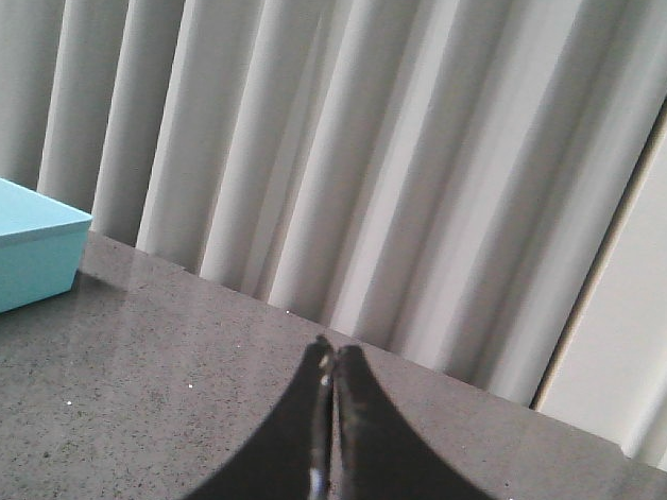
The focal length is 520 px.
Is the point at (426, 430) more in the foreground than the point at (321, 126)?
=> yes
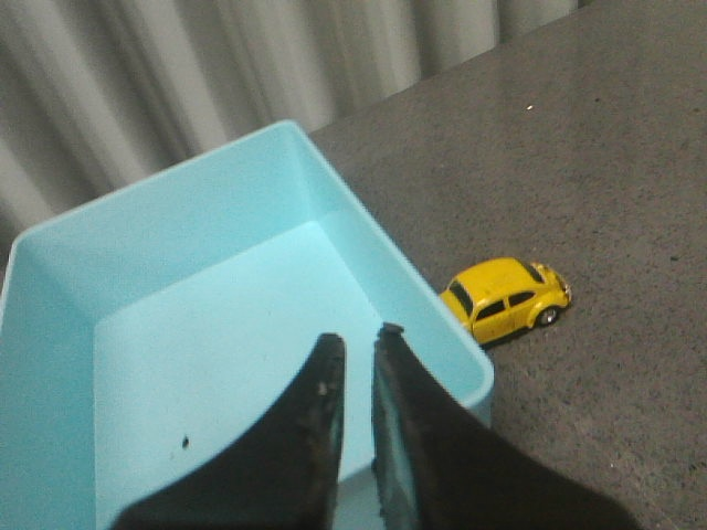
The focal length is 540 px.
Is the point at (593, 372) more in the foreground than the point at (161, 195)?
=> yes
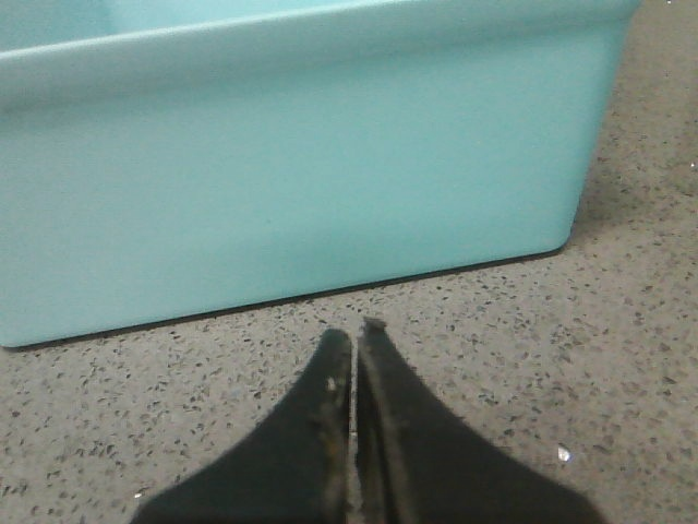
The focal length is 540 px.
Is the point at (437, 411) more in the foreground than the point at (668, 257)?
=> yes
